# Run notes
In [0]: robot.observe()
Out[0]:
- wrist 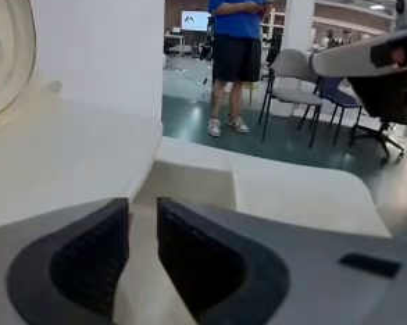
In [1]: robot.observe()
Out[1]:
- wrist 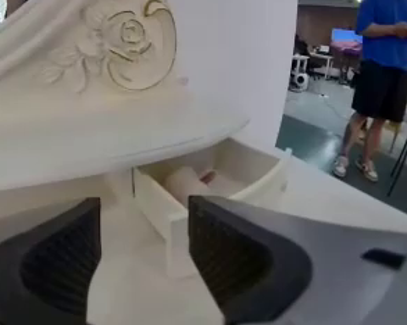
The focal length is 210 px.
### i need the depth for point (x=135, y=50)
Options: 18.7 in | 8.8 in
8.8 in

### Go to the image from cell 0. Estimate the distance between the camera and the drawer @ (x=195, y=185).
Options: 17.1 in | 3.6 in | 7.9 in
7.9 in

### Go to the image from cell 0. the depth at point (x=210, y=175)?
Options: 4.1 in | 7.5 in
7.5 in

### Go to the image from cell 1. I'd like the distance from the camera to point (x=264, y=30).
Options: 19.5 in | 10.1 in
19.5 in

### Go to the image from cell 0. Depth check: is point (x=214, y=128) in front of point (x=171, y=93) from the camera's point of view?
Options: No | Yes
Yes

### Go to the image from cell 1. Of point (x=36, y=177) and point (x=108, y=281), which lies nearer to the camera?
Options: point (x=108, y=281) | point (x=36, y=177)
point (x=36, y=177)

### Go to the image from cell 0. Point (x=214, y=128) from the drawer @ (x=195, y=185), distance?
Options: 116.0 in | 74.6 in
74.6 in

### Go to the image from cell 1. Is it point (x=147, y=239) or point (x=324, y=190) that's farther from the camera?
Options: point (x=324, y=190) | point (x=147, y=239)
point (x=324, y=190)

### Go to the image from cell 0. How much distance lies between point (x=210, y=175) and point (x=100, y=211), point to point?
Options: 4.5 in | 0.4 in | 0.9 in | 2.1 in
4.5 in

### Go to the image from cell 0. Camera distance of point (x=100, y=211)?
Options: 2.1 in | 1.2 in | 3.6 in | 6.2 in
3.6 in

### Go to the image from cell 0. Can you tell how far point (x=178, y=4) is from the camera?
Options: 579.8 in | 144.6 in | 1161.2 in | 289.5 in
144.6 in

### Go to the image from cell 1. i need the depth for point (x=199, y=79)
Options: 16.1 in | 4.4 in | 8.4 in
16.1 in

